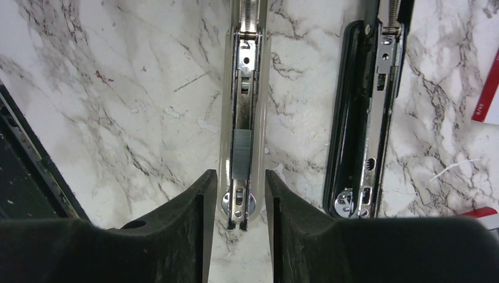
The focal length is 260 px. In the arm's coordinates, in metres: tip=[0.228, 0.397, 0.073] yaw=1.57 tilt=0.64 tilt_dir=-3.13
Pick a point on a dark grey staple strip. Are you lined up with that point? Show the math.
Dark grey staple strip: at (241, 142)
Where the gripper would land if lowered straight down: (244, 160)
Offset right in the picture ~ -0.001 m
Offset up in the picture ~ 0.012 m
Picture right, in the arm's axes = (cos(yaw), sin(yaw)) = (cos(1.57), sin(1.57)) = (0.001, 1.000)
Picture up, in the arm's axes = (-sin(yaw), cos(yaw)) = (-1.000, 0.001)
Move = offset right * picture right + offset up * picture up = -0.001 * (0.001, 1.000) + 0.012 * (-1.000, 0.001) = (-0.012, -0.001) m
Target = tip + move = (0.228, 0.397) + (-0.012, -0.001) = (0.216, 0.396) m
Length of the move = sqrt((-0.012)**2 + (-0.001)**2) = 0.012 m
Lined up (within 0.02 m)? 0.012 < 0.02, so yes
